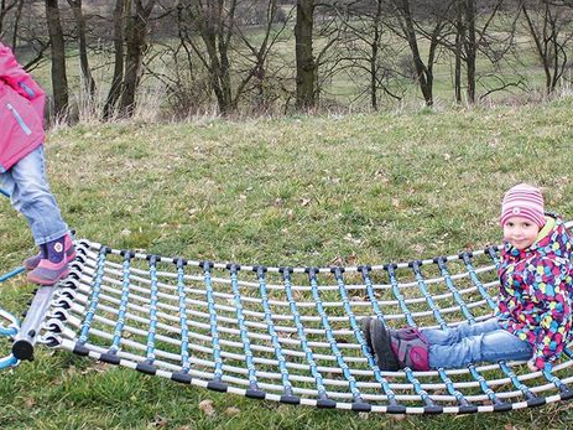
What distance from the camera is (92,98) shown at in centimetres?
1272

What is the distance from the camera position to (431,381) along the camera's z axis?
13.1 ft

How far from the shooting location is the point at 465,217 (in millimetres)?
6266

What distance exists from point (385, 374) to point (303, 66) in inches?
609

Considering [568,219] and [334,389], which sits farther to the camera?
[568,219]

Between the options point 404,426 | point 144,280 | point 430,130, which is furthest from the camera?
point 430,130

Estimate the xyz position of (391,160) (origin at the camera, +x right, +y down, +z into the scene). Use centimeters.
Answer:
(103, -53, 777)

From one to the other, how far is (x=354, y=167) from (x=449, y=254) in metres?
2.11

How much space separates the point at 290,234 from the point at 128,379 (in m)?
2.30

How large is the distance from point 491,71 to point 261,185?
1805 centimetres

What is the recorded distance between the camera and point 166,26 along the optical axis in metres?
20.9

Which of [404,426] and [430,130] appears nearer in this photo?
[404,426]

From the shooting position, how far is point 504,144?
8.14 metres

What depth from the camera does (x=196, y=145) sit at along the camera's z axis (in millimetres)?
8756

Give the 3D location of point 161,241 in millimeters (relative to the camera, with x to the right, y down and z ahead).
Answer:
(-939, 191, 6140)

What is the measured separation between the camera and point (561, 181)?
22.8 ft

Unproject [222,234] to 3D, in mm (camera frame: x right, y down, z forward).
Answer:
(-492, 148, 6231)

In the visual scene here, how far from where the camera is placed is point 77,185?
748 centimetres

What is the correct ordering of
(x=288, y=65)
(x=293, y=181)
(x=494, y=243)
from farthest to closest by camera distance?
(x=288, y=65)
(x=293, y=181)
(x=494, y=243)

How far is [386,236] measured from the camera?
237 inches

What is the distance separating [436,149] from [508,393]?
15.4 ft

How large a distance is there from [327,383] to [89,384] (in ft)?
4.06

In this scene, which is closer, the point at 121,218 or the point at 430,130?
the point at 121,218
